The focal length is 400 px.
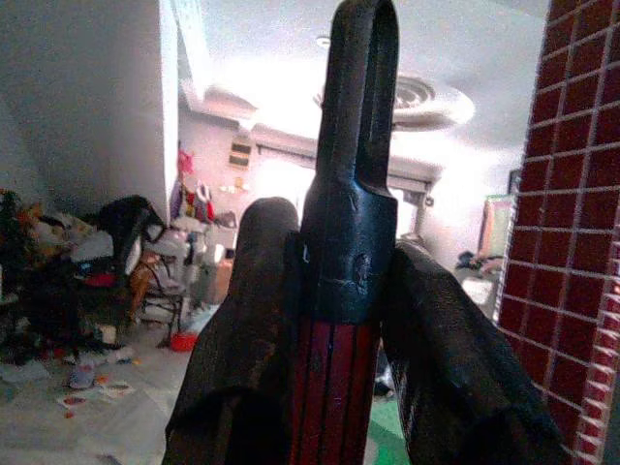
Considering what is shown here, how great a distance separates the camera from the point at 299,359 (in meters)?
0.08

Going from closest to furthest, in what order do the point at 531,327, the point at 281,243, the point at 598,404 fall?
the point at 281,243 → the point at 598,404 → the point at 531,327

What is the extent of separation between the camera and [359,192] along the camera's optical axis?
8.3 centimetres

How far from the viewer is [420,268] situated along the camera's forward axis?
7.9 centimetres

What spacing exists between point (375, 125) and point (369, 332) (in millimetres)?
45

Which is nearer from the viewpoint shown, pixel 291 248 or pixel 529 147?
pixel 291 248

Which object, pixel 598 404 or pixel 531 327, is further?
pixel 531 327

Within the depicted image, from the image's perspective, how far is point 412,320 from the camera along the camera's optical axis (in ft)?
0.24

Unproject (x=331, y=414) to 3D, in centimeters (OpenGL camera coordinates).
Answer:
(0.4, -4.0, -8.7)

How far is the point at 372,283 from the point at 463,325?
0.02 m

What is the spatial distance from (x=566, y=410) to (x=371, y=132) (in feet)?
1.65

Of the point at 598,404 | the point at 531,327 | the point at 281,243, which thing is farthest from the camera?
the point at 531,327

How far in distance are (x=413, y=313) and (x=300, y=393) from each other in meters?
0.03

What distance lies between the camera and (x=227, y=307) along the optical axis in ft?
0.22

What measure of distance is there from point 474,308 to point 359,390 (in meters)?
0.04

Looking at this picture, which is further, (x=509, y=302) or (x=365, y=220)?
(x=509, y=302)

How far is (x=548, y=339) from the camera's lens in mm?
487

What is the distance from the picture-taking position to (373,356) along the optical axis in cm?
9.0

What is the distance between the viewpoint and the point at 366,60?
3.19 inches

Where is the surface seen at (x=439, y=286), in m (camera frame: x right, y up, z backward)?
(0.023, -0.010, -0.074)

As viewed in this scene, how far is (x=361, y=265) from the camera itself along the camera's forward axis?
3.25 inches

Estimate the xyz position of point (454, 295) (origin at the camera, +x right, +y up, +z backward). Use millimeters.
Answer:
(25, -12, -71)

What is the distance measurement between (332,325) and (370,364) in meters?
0.01
